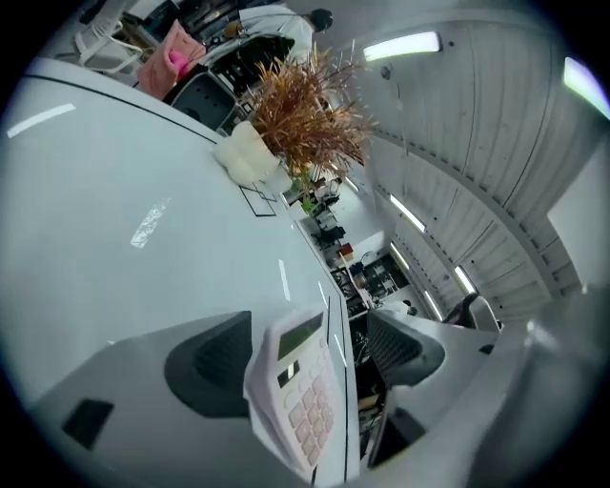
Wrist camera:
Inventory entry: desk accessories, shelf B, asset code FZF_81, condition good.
I'm trying to figure out if pixel (197, 187) or the white pot @ (250, 153) is closer to the camera. Which?
Answer: Pixel (197, 187) is nearer.
What's the spatial distance between pixel (380, 285) and the white pot @ (250, 153) (centimetres)?
Answer: Roughly 531 centimeters in a straight line.
Roughly how far is pixel (282, 267) from pixel (398, 177) in the actual scene (centimetres)?
Answer: Best guess: 385 centimeters.
Guess how far pixel (343, 250) is from the lens. Use centimetres.
Answer: I'd say 476 centimeters.
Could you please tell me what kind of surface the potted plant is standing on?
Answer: A glossy white tabletop
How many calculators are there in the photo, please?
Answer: Just one
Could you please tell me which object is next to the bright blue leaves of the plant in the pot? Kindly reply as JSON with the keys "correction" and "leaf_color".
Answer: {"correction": "The leaves of the plant in the pot are not bright blue; they are reddish-brown.", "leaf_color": "reddish-brown"}
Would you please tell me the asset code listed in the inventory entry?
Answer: FZF_81
